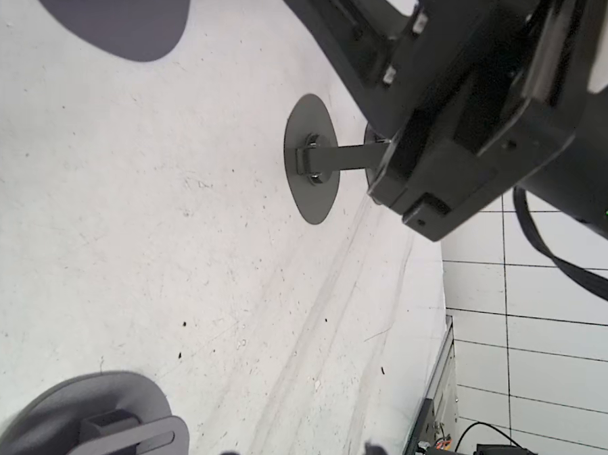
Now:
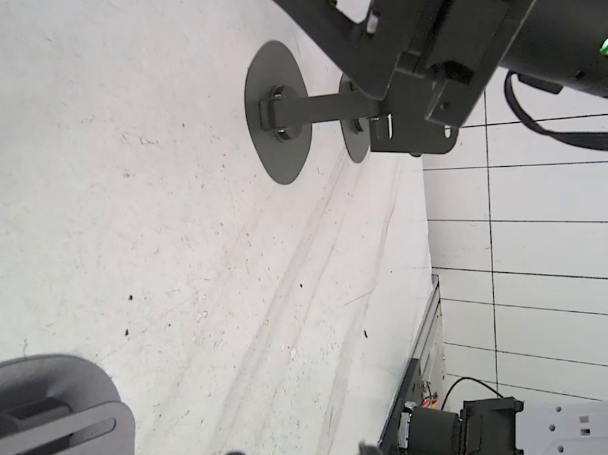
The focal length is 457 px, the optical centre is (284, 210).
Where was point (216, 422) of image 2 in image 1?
[248, 446]
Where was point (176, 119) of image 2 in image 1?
[227, 164]
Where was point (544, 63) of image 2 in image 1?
moved
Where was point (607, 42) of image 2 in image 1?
moved
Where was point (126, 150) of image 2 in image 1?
[186, 192]
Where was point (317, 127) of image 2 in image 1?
[345, 174]
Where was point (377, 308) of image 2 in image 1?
[394, 346]
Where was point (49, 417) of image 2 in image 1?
[122, 426]
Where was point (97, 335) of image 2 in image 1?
[157, 357]
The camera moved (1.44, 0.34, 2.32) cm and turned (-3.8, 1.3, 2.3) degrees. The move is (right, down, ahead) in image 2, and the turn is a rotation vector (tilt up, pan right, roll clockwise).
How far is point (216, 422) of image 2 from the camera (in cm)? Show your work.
Match in image 1: (248, 446)
Lens distortion: small, but non-square pixels can throw off triangulation
Depth by eye ≈ 23.7 cm
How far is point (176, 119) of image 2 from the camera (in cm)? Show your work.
Match in image 1: (227, 164)
Lens distortion: small
Corrected for the turn = (227, 164) rotated by (3.8, -1.3, -2.3) degrees = (213, 136)
Shift in x = 213 - 176 = 37 px
Pixels from centre = 213 - 284 = -71 px
Depth = (focal length × move right - pixels from centre × move ahead) / shift = (457 × 1.44 - (-71) × 2.32) / 37 = (658.08 - (-164.72)) / 37 = 822.8 / 37 = 22.2 cm
